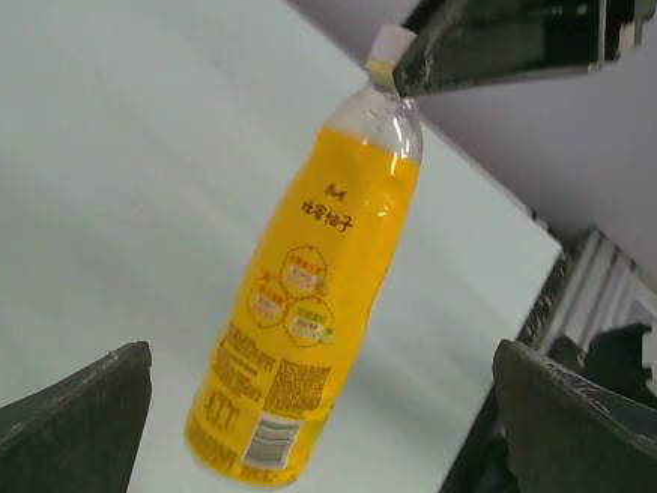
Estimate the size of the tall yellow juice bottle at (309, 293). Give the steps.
True size: about 19.6 cm
Edge pixels: (233, 477), (394, 89)
Size in pixels = sqrt((394 - 233)^2 + (477 - 89)^2) = 420 px
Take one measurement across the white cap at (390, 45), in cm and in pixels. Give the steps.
True size: about 1.7 cm
Edge pixels: (382, 63), (400, 27)
Size in pixels = sqrt((400 - 382)^2 + (63 - 27)^2) = 40 px
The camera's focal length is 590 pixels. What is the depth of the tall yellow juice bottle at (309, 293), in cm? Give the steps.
Distance from the camera = focal length * true size / size in pixels = 590 * 19.6 / 420 = 27.5 cm
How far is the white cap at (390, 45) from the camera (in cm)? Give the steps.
Distance from the camera = focal length * true size / size in pixels = 590 * 1.7 / 40 = 25.1 cm
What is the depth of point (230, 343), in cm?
27.7
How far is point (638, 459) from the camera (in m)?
0.084
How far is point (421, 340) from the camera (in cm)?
61.9
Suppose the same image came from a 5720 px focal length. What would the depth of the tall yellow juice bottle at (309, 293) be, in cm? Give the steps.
Distance from the camera = focal length * true size / size in pixels = 5720 * 19.6 / 420 = 266.9 cm
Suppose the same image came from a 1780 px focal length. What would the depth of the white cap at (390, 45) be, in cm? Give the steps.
Distance from the camera = focal length * true size / size in pixels = 1780 * 1.7 / 40 = 75.7 cm
